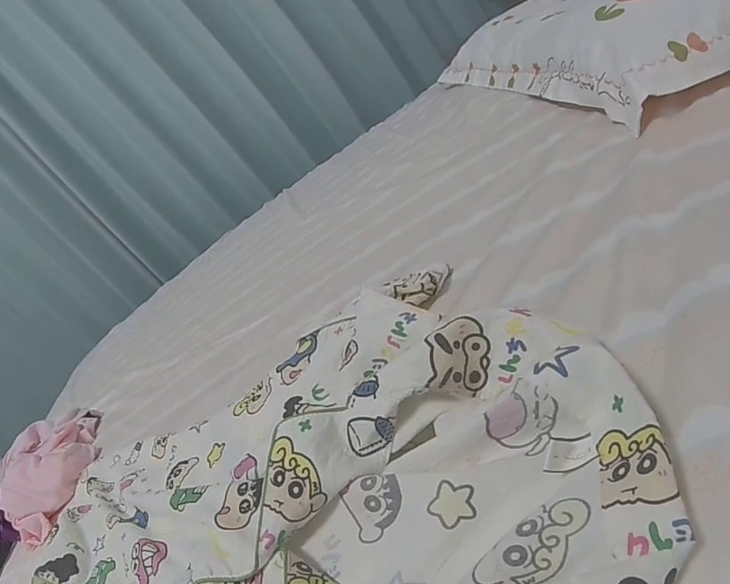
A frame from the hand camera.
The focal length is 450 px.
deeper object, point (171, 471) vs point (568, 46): Point (568, 46)
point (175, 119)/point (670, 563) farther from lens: Point (175, 119)
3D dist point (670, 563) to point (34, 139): 76.1 in
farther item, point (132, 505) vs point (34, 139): Point (34, 139)
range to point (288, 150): 61.1 in
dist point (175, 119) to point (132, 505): 55.4 in
